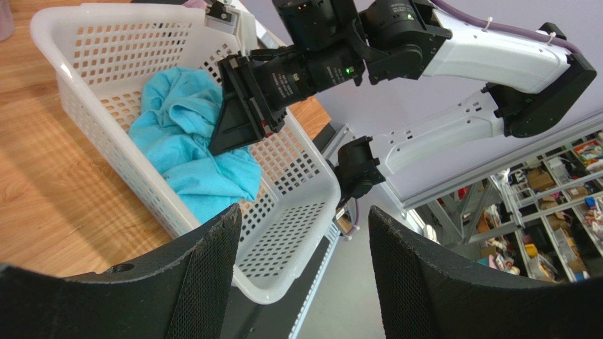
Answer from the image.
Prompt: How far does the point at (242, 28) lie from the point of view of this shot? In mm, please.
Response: 348 mm or so.

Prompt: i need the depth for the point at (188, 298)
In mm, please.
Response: I'd say 83 mm.

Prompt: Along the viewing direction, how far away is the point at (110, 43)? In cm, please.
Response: It's 33.0 cm away.

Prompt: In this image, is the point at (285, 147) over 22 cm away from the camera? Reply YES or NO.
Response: YES

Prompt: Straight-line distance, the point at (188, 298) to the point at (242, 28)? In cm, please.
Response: Close to 33.4 cm.

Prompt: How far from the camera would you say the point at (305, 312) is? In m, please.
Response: Approximately 0.453 m.

